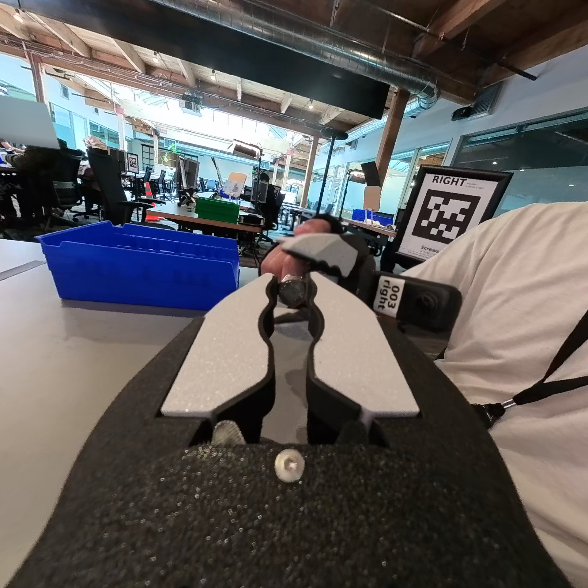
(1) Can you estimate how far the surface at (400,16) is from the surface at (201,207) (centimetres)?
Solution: 322.7 centimetres
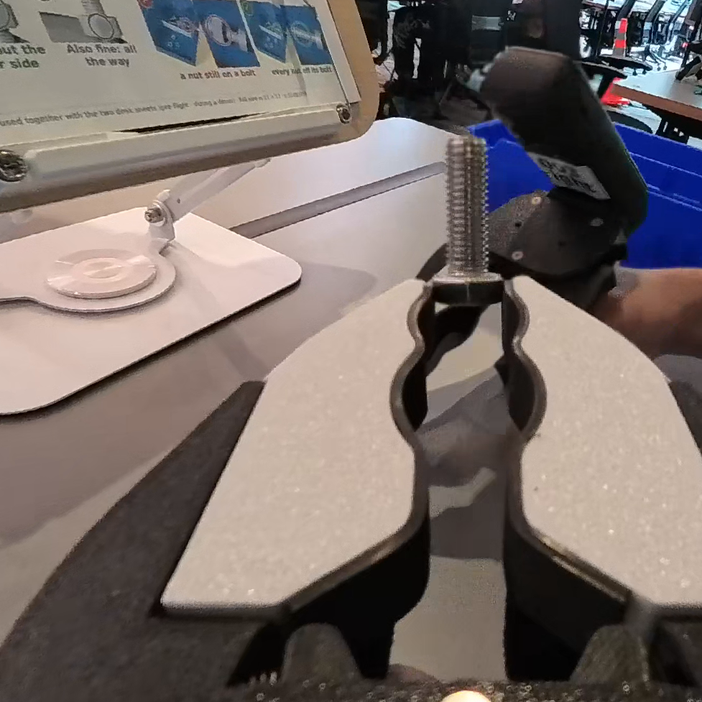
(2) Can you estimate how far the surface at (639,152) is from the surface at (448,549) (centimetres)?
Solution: 51.6 centimetres
